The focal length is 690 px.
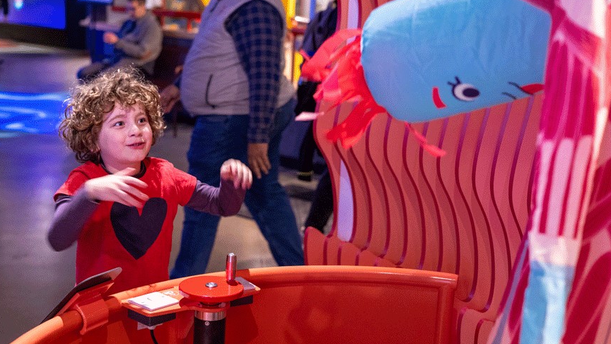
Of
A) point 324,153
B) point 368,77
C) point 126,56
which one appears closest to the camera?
point 368,77

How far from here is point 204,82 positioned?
2274mm

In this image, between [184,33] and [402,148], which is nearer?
[402,148]

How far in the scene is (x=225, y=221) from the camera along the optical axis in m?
3.65

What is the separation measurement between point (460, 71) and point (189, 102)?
1.52 m

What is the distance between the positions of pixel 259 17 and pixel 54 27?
488 inches

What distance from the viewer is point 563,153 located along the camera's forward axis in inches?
30.6

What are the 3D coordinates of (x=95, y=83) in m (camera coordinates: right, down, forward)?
(-0.45, -0.19, 1.50)

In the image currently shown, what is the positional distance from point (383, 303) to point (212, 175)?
3.62 ft

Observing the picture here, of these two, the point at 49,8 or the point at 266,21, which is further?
the point at 49,8

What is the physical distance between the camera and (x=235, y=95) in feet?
7.47

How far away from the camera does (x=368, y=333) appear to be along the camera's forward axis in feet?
4.37

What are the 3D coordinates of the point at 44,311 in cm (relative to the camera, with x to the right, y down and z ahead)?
(-93, 49, 247)

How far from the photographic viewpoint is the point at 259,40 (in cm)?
216

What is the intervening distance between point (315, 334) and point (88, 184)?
1.64 feet

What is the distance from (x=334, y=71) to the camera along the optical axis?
109cm

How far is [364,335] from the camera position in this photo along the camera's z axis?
1.33 m

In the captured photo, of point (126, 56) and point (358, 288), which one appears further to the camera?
point (126, 56)

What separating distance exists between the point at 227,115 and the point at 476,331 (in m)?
1.23

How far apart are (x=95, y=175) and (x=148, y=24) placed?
4.95 meters

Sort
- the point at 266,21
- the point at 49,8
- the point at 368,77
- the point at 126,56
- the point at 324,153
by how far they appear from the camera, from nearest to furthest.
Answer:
the point at 368,77 → the point at 324,153 → the point at 266,21 → the point at 126,56 → the point at 49,8

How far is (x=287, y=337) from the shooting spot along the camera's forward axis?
50.6 inches

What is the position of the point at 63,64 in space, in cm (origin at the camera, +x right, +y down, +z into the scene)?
(-374, -167, 1073)
